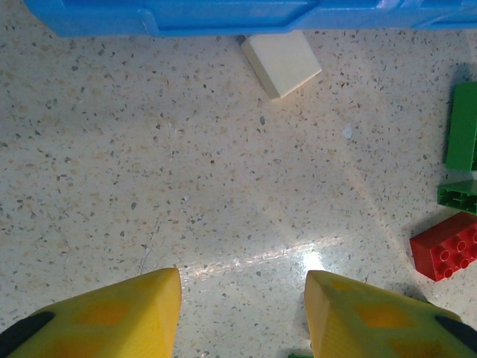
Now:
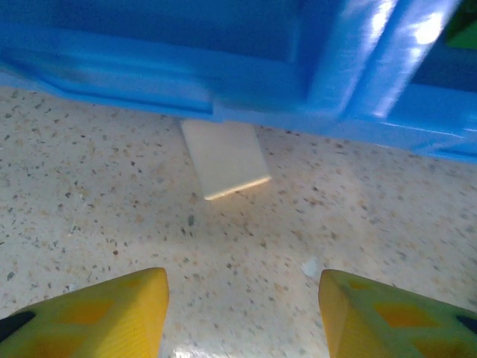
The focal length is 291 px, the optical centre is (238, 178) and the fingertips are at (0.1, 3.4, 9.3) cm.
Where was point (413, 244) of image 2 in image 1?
[406, 98]
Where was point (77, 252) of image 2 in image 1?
[181, 170]
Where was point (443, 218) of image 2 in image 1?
[422, 75]
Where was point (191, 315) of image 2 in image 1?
[278, 189]
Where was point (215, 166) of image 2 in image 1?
[282, 70]
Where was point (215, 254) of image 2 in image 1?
[285, 140]
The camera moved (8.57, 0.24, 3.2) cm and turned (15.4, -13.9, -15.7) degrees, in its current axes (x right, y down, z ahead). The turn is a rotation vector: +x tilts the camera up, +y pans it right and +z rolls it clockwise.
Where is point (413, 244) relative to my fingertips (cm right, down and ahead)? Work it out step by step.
In image 1: (406, 98)
Lens distortion: small
Without the rotation = (406, 98) rotated by (-15.4, 13.9, 15.7) degrees = (521, 237)
Shift in x = 521 − 413 = 108 px
Pixels from centre = 521 − 238 = 283 px
Depth = (focal length × move right − pixels from centre × move ahead) ÷ shift = (291 × 8.57 − 283 × 3.2) ÷ 108 = (2493.87 − 905.6) ÷ 108 = 1588.27 ÷ 108 = 14.7 cm
Right of the camera = (x − centre x) × depth ÷ focal length = (413 − 238) × 14.7 ÷ 291 = 8.8 cm
Down from the camera = (y − centre y) × depth ÷ focal length = (244 − 178) × 14.7 ÷ 291 = 3.3 cm
Offset = (right, down, depth) − fingertips = (8.8, 3.3, 14.7) − (0.1, 3.4, 9.3) = (8.7, -0.1, 5.4) cm
Would closing now pinch that exact spot? no
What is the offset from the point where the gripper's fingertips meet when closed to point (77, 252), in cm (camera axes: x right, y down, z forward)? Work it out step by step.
In image 1: (181, 170)
Lens distortion: small
Without the rotation = (181, 170) rotated by (-15.4, 13.9, 15.7) degrees = (245, 243)
Shift in x = 245 − 77 = 168 px
Pixels from centre = 245 − 238 = 7 px
Depth = (focal length × move right − pixels from centre × move ahead) ÷ shift = (291 × 8.57 − 7 × 3.2) ÷ 168 = (2493.87 − 22.4) ÷ 168 = 2471.47 ÷ 168 = 14.7 cm
Right of the camera = (x − centre x) × depth ÷ focal length = (77 − 238) × 14.7 ÷ 291 = -8.1 cm
Down from the camera = (y − centre y) × depth ÷ focal length = (252 − 178) × 14.7 ÷ 291 = 3.7 cm
Offset = (right, down, depth) − fingertips = (-8.1, 3.7, 14.7) − (0.1, 3.4, 9.3) = (-8.2, 0.3, 5.4) cm
Would closing now pinch that exact spot? no
